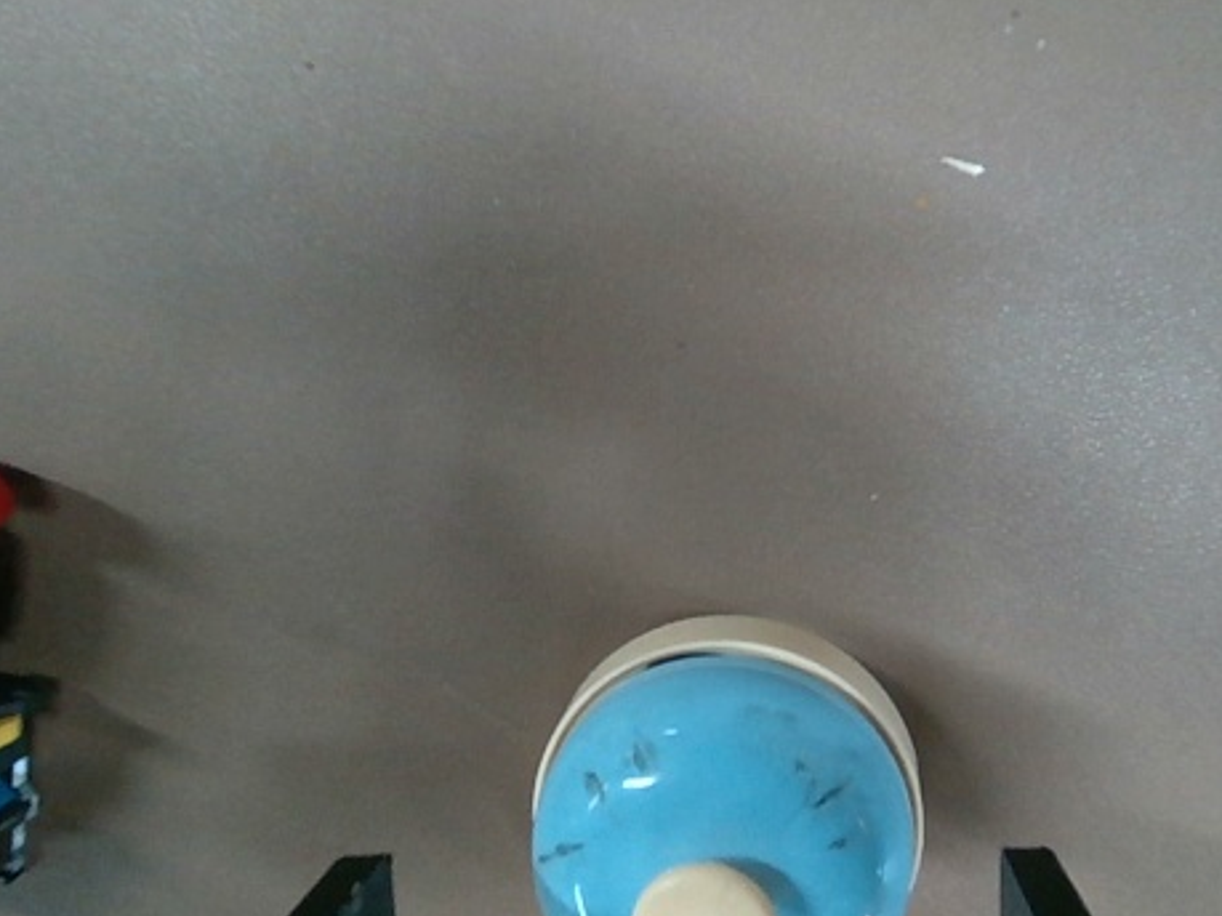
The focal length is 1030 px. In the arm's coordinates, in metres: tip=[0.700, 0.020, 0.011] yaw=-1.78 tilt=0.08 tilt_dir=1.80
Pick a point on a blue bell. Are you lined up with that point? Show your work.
Blue bell: at (728, 864)
Going straight down, the gripper lands at: (696, 869)
Error right in the image: about 0.007 m
Error up in the image: about 0.012 m
Image right, in the arm's axes = (cos(yaw), sin(yaw)) = (cos(-1.78), sin(-1.78)) = (-0.208, -0.978)
Image up, in the arm's axes = (-sin(yaw), cos(yaw)) = (0.978, -0.208)
Move = error right * image right + error up * image up = 0.007 * (-0.208, -0.978) + 0.012 * (0.978, -0.208) = (0.010, -0.009) m
New position = tip + move = (0.700, 0.020) + (0.010, -0.009) = (0.710, 0.011) m
Distance to move = sqrt(0.010^2 + (-0.009)^2) = 0.013 m
Lined up (within 0.02 m)? 0.013 < 0.02, so yes
